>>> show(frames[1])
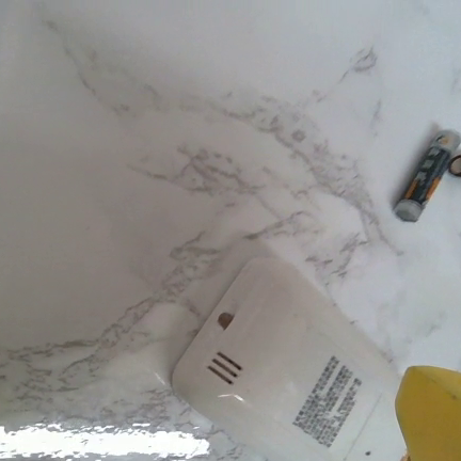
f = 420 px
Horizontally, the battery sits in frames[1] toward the right.
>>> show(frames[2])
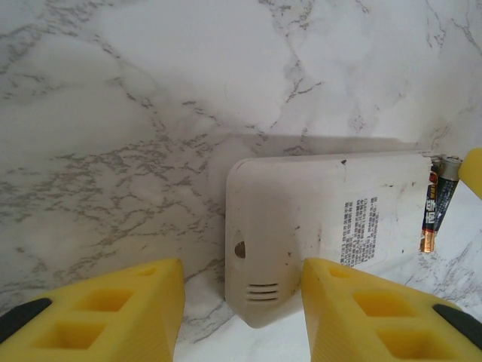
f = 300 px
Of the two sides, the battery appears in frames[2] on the right.
